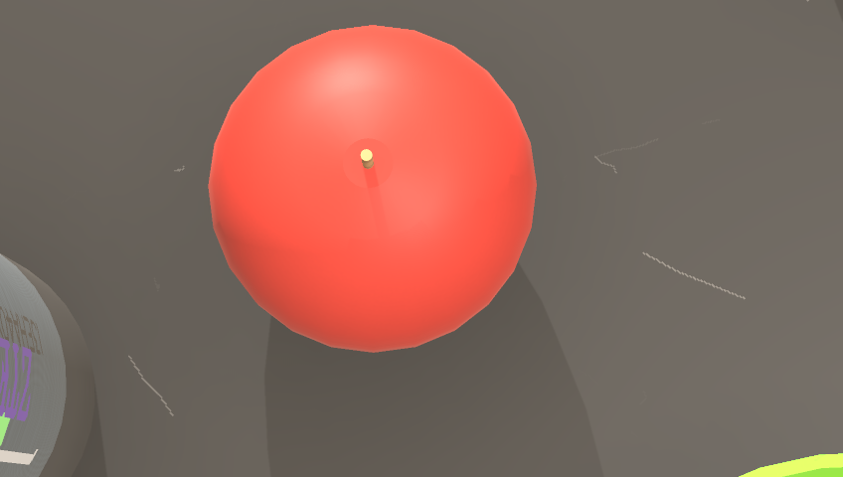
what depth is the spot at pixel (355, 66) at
That's 448 millimeters.

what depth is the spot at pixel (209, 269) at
That's 508 millimeters.

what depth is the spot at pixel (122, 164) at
That's 511 millimeters.

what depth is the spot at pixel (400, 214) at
That's 440 millimeters.

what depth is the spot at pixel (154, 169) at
That's 511 millimeters.

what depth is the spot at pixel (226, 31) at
That's 516 millimeters.

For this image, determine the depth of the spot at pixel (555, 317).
Roughly 505 millimeters.

